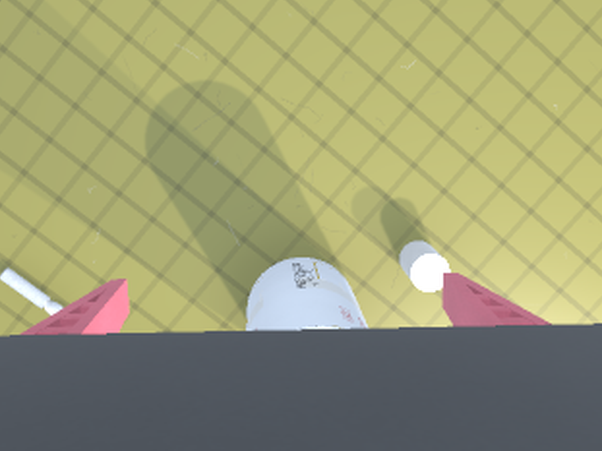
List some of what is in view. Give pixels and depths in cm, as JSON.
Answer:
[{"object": "cap", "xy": [422, 266], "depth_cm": 37.8}]

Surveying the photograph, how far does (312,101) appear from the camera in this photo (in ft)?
1.266

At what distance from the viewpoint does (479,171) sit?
40.1 centimetres

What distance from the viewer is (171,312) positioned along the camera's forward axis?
408mm

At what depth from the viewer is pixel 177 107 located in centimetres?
38.2

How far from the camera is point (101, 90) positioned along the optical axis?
1.237ft

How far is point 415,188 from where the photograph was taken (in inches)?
15.78

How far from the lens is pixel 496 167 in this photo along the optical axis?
401 millimetres
